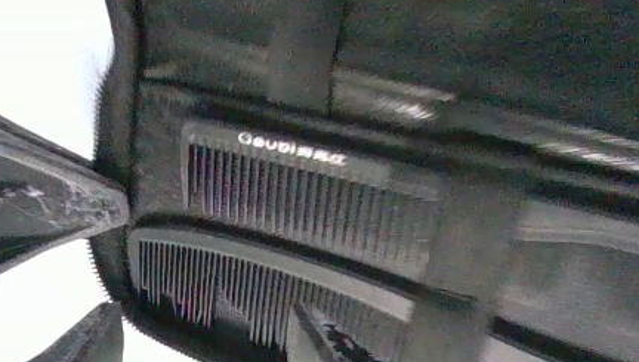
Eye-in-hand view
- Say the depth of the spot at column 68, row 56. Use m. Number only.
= 0.209
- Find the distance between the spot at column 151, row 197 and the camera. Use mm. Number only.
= 196
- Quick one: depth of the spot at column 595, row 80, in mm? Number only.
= 141
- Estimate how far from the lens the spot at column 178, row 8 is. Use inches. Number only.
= 6.7
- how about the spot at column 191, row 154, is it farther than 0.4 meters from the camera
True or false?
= false
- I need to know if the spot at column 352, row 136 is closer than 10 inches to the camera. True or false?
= true
